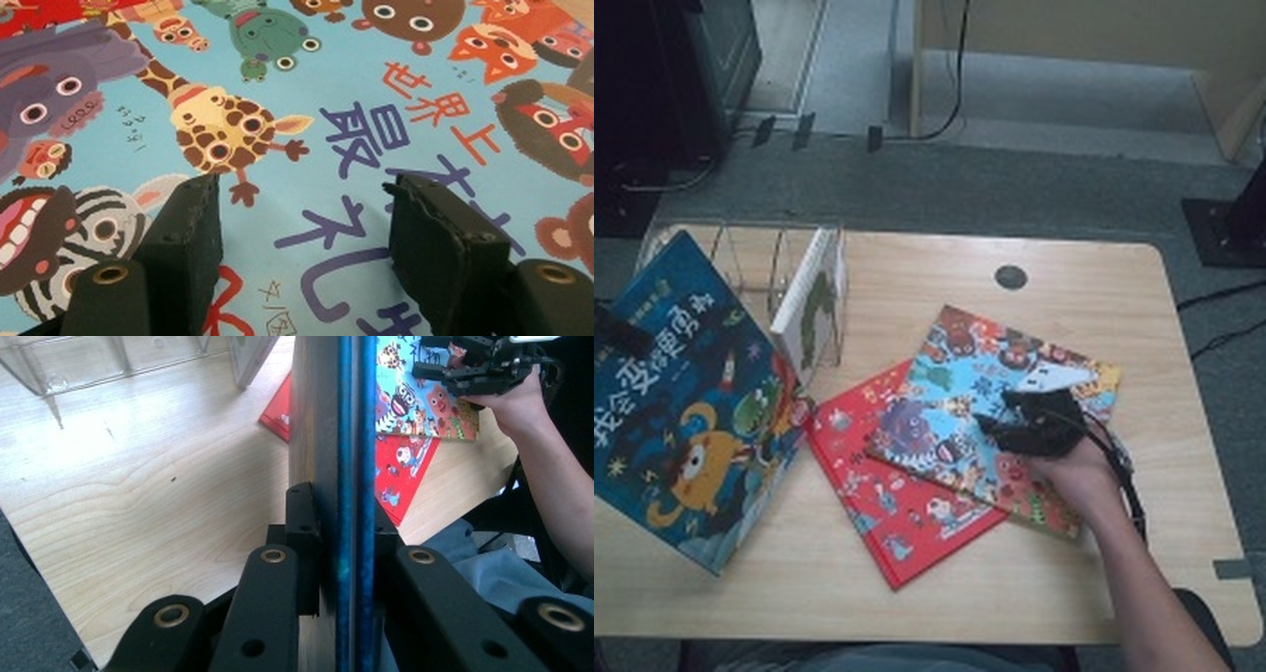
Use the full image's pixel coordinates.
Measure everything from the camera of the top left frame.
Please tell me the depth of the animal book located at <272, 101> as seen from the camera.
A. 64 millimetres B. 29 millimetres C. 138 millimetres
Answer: C.
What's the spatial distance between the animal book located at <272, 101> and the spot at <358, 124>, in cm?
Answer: 3.1 centimetres
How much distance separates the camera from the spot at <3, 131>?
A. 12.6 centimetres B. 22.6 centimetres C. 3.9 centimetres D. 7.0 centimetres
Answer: A.
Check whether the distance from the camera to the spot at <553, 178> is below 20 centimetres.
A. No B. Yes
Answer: B.
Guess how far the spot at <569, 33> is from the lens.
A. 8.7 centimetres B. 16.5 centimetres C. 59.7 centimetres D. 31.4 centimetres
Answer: B.
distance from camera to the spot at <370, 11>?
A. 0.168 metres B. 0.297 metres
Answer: A.
